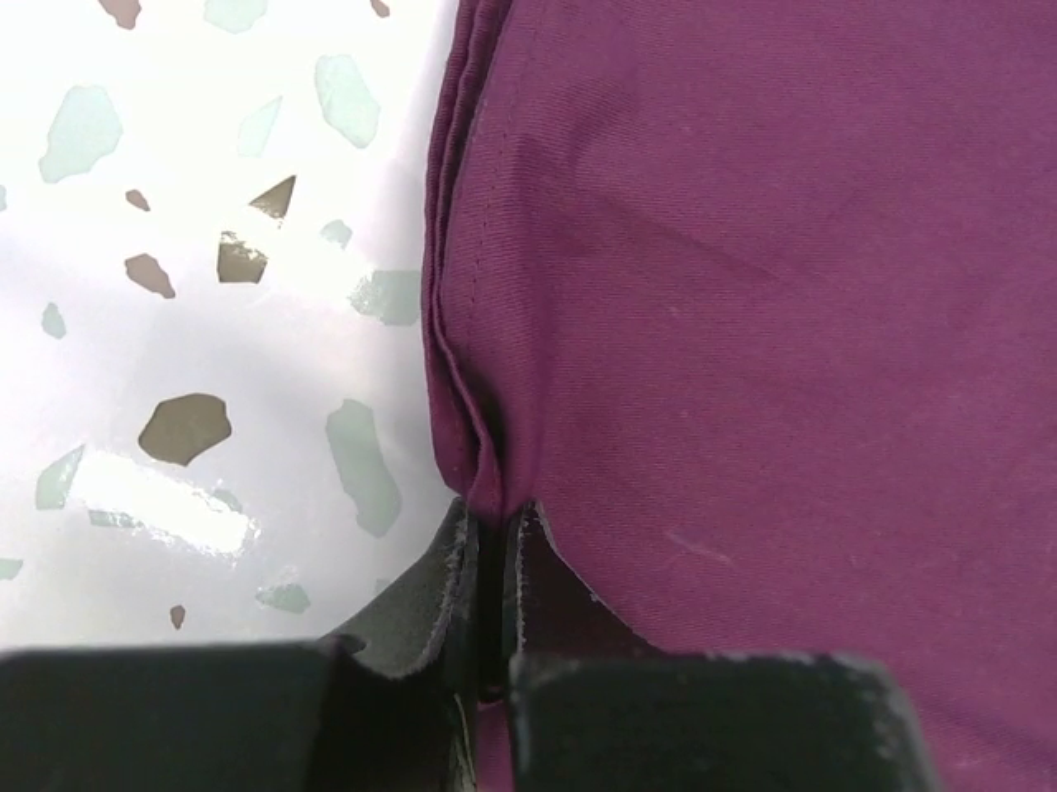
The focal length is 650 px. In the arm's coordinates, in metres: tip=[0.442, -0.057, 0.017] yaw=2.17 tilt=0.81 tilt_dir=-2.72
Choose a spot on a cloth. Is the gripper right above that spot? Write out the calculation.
Cloth: at (739, 301)
Where the gripper would land: (502, 505)
Error right in the image ≈ 0.058 m
Error up in the image ≈ 0.049 m
Image right, in the arm's axes = (cos(yaw), sin(yaw)) = (cos(2.17), sin(2.17)) = (-0.564, 0.826)
Image up, in the arm's axes = (-sin(yaw), cos(yaw)) = (-0.826, -0.564)
Move = error right × image right + error up × image up = 0.058 × (-0.564, 0.826) + 0.049 × (-0.826, -0.564) = (-0.073, 0.020) m
Goal = tip + move = (0.442, -0.057) + (-0.073, 0.020) = (0.369, -0.037) m
Length of the move = √((-0.073)² + 0.020²) = 0.076 m
Lined up (within 0.02 m)? 0.076 ≥ 0.02, so no
